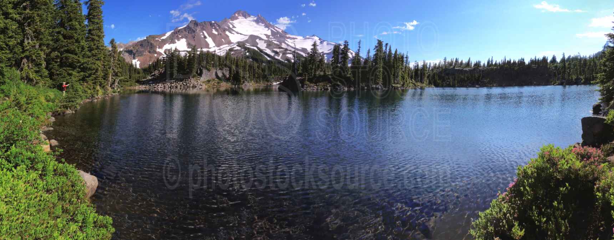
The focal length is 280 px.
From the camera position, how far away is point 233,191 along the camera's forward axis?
680 inches

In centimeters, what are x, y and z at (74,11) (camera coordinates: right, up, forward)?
(-4524, 2111, 5445)

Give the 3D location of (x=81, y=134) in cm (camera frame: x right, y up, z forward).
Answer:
(-2386, -158, 2973)

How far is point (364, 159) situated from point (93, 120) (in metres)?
37.3

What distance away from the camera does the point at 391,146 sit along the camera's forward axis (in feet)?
94.9

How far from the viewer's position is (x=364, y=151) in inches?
1060

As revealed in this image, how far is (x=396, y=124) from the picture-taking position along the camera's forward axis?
41273 mm

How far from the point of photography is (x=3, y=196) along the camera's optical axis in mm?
8322

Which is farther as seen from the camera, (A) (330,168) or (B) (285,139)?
(B) (285,139)

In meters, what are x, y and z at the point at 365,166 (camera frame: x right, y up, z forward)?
(4.64, -3.66, 22.58)

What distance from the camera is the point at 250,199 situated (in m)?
16.3

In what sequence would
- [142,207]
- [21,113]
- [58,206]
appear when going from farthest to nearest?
[21,113], [142,207], [58,206]

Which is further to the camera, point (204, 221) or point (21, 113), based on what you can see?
point (21, 113)

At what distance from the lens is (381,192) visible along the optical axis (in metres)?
17.5

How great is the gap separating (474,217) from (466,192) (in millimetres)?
3333

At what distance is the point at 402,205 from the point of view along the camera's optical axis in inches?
621

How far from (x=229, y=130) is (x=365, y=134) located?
17.0 metres

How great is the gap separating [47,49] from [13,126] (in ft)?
166

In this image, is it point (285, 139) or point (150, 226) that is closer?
point (150, 226)

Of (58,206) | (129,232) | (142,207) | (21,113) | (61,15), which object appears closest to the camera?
(58,206)

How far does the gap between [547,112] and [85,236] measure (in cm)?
6999

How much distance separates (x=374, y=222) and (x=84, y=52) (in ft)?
224

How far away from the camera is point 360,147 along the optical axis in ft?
93.5
